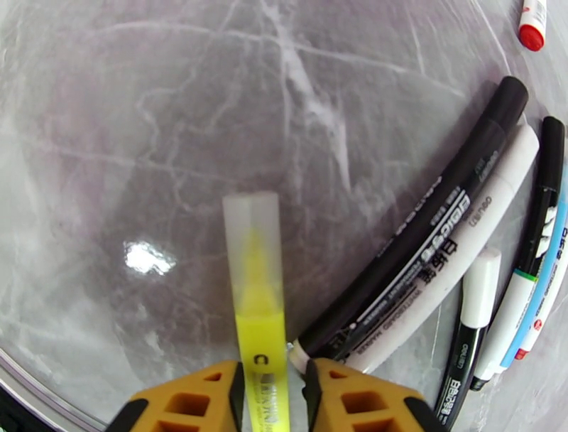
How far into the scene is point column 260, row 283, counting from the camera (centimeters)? 8.2 cm
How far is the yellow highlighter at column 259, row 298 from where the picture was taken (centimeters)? 8.3 cm
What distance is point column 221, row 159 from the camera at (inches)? 3.5 in
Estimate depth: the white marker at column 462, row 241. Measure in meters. 0.087 m
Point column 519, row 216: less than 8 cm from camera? no
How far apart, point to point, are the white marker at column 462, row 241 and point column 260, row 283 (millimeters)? 69 mm
